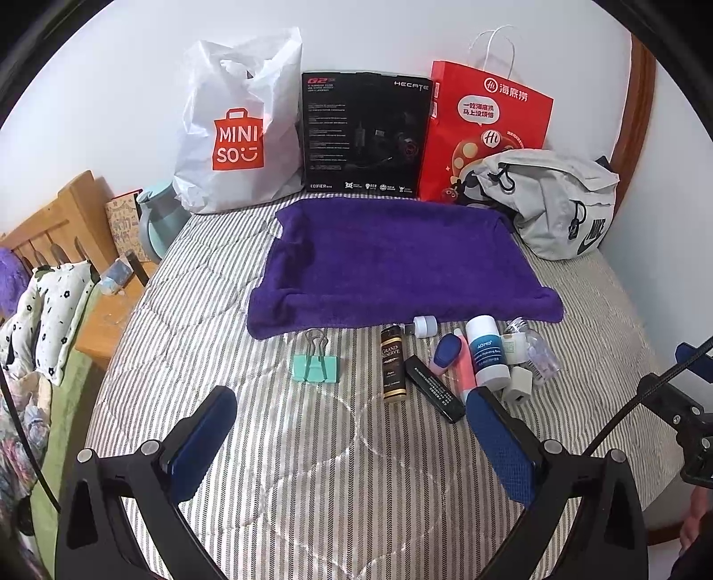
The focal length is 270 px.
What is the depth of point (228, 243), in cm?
39.4
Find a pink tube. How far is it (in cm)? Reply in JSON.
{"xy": [461, 369], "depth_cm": 25.6}
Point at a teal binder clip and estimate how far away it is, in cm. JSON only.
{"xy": [308, 367], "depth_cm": 25.3}
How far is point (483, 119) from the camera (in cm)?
33.0
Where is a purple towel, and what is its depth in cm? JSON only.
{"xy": [347, 263], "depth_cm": 35.7}
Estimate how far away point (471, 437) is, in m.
0.22
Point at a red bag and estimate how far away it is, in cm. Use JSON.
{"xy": [484, 113], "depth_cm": 32.2}
